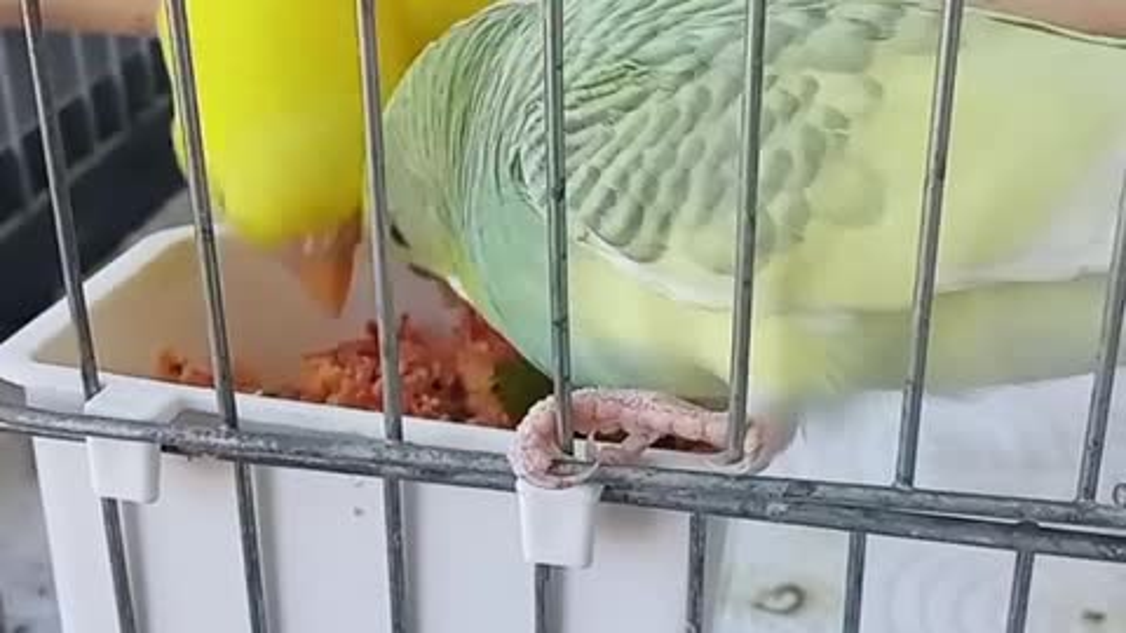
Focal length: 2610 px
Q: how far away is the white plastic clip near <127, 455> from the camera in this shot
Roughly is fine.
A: 10 inches.
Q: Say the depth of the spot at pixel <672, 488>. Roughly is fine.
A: 10 inches.
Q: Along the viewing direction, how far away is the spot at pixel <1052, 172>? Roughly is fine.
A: 10 inches.
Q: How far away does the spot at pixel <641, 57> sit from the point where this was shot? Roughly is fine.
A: 10 inches.
